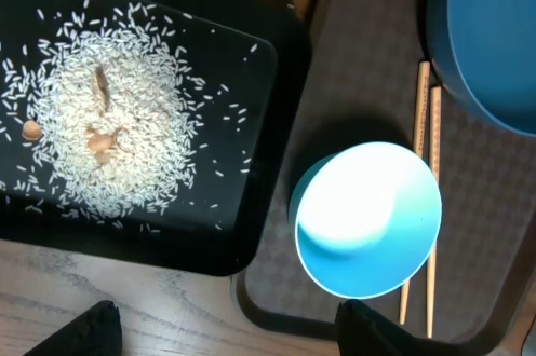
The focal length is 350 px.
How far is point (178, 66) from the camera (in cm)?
25.7
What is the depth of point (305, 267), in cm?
25.6
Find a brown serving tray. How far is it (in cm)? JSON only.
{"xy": [503, 176], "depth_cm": 33.2}
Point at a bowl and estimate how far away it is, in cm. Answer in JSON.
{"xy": [366, 201], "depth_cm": 30.2}
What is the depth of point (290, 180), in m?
0.292
